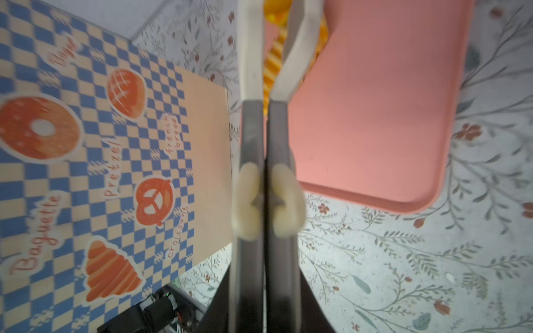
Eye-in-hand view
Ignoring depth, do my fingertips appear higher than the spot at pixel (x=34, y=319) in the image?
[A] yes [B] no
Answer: [A] yes
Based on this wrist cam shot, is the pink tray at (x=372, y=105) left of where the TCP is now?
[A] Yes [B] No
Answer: [B] No
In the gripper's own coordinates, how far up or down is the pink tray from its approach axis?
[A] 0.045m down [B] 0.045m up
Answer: [B] 0.045m up
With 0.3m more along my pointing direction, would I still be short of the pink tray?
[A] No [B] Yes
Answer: [A] No
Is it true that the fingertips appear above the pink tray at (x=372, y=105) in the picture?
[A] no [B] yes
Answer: [A] no
